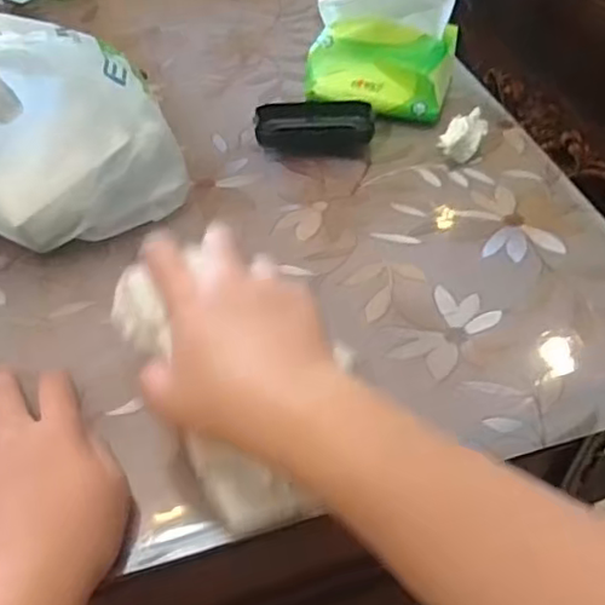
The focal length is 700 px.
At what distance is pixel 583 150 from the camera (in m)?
1.247

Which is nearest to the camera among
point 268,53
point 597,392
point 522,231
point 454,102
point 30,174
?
point 597,392

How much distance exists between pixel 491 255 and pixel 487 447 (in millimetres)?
174

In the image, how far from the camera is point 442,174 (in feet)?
2.069

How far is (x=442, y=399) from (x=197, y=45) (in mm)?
532

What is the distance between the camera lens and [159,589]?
0.652m

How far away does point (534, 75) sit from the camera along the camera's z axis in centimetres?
131.8

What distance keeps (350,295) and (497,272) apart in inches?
4.63

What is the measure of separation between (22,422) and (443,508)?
25.7 cm

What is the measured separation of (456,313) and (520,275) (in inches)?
2.65

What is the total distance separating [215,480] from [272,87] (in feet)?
1.538

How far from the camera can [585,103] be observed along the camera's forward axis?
121.2cm

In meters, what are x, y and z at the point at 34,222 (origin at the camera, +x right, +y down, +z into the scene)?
(-0.210, -0.063, 0.547)

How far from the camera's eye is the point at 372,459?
0.337 metres

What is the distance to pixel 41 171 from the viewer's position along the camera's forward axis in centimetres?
52.3

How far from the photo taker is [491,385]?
47.8cm

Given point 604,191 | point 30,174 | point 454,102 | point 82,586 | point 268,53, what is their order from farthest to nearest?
1. point 604,191
2. point 268,53
3. point 454,102
4. point 30,174
5. point 82,586

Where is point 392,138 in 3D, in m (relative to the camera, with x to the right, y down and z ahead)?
(0.087, -0.158, 0.674)

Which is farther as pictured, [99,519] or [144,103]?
[144,103]

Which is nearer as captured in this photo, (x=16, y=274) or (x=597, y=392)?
(x=597, y=392)

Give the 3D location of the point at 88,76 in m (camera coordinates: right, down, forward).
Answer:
(-0.161, -0.170, 0.525)

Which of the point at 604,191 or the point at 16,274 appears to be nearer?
the point at 16,274

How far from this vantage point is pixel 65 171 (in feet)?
1.741
